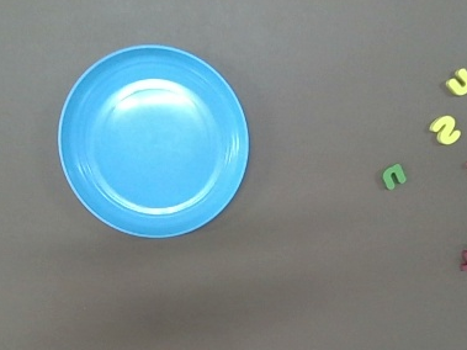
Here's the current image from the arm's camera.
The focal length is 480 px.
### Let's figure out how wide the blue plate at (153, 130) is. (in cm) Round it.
20 cm

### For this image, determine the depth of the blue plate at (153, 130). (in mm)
509 mm

